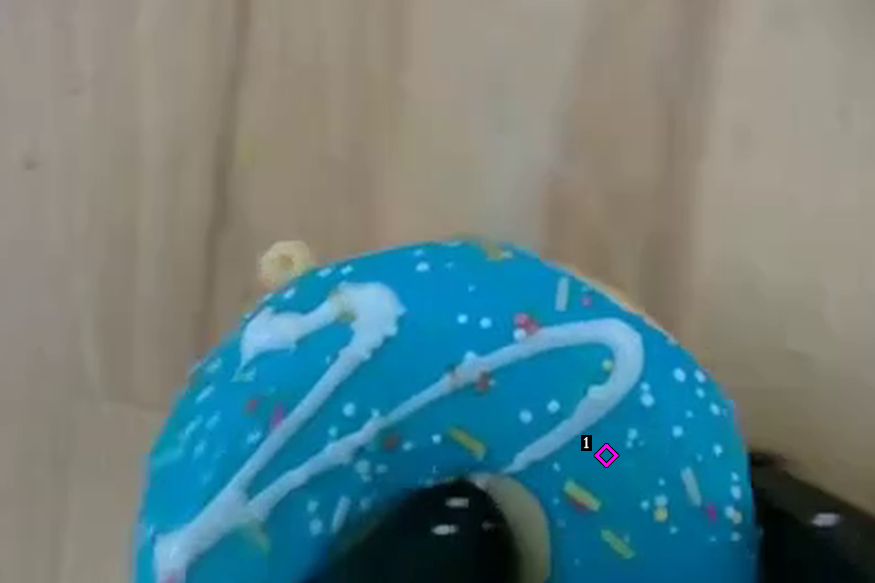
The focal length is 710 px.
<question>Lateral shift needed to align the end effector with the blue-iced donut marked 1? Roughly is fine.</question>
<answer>Roughly 3 millimeters left for the blue-iced donut marked 1.</answer>
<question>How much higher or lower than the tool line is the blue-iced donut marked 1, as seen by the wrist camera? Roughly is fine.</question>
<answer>That's 16 millimeters up, gripper frame.</answer>
